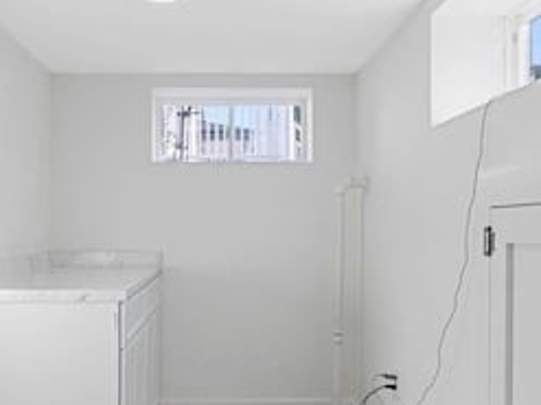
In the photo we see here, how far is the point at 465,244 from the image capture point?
2677 mm

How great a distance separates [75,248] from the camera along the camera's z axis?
4.66 metres

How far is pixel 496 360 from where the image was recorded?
6.51 ft

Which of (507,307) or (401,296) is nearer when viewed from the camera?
(507,307)

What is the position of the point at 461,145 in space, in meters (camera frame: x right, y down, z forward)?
(0.66, -0.20, 2.76)

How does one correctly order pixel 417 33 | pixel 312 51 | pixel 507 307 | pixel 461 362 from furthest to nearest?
pixel 312 51, pixel 417 33, pixel 461 362, pixel 507 307

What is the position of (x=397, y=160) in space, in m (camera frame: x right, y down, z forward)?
(0.59, -0.19, 3.69)

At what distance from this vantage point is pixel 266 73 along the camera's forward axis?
4743 mm

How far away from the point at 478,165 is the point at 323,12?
118 cm

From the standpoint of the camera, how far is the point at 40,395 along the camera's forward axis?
9.64ft

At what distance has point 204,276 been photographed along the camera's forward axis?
473 cm

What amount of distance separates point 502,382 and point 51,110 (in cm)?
352

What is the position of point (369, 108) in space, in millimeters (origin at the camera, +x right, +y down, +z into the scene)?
(547, -525, 4409)

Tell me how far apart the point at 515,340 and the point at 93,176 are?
3323 millimetres

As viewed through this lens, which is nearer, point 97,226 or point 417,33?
point 417,33

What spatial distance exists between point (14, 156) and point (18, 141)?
132 mm

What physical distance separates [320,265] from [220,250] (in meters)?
0.63

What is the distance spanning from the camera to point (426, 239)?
10.4ft

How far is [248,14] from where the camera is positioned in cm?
344

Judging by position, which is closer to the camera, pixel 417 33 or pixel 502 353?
pixel 502 353

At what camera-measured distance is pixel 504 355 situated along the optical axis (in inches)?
76.2

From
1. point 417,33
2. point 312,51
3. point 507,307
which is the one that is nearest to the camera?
point 507,307

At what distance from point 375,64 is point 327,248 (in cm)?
118
